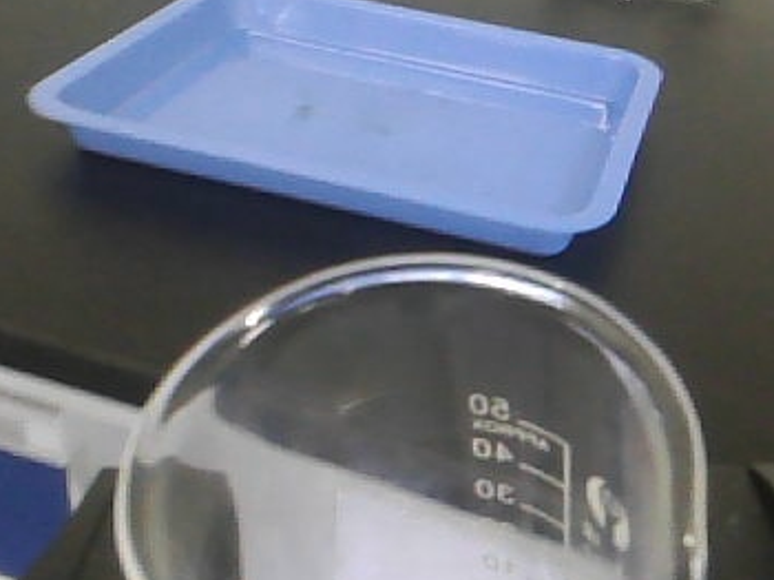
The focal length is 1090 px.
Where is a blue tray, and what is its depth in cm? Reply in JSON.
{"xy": [445, 125], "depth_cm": 69.1}
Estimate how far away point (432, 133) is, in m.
0.677
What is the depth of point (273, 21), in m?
0.787
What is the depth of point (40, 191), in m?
0.570
